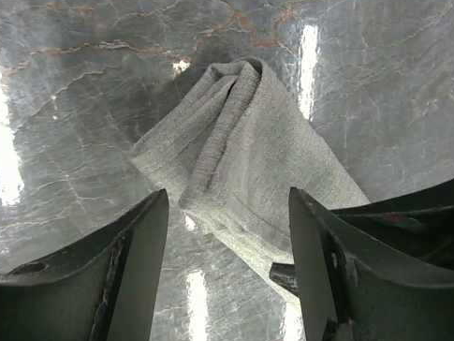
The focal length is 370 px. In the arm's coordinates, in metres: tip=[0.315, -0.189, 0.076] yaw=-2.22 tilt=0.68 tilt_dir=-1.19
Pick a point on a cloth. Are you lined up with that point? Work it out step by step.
Cloth: at (229, 152)
Going straight down, the gripper lands at: (203, 173)
Offset right in the image ≈ 0.013 m
Offset up in the image ≈ 0.009 m
Image right, in the arm's axes = (cos(yaw), sin(yaw)) = (cos(-2.22), sin(-2.22)) = (-0.605, -0.797)
Image up, in the arm's axes = (-sin(yaw), cos(yaw)) = (0.797, -0.605)
Move = offset right × image right + offset up × image up = 0.013 × (-0.605, -0.797) + 0.009 × (0.797, -0.605) = (-0.001, -0.016) m
Goal = tip + move = (0.315, -0.189) + (-0.001, -0.016) = (0.314, -0.205) m
Distance to move = √((-0.001)² + (-0.016)²) = 0.016 m
Lined up (within 0.02 m)? 0.016 < 0.02, so yes
